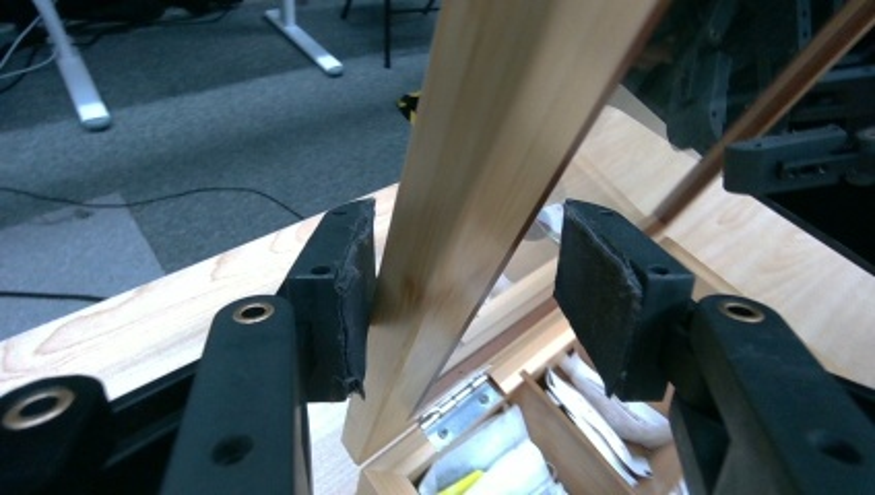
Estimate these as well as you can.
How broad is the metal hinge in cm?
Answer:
Approximately 1.5 centimeters.
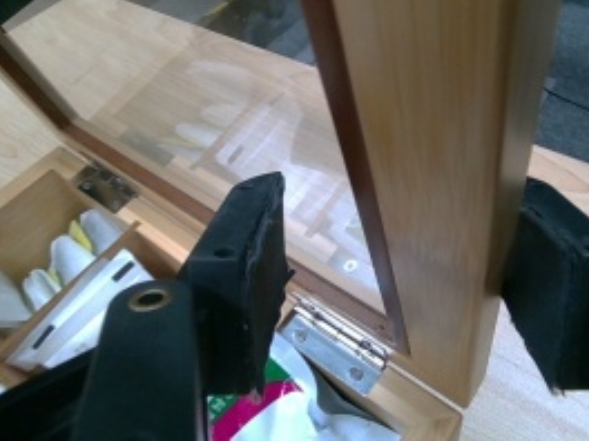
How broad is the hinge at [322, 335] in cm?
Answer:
Approximately 1.7 centimeters.
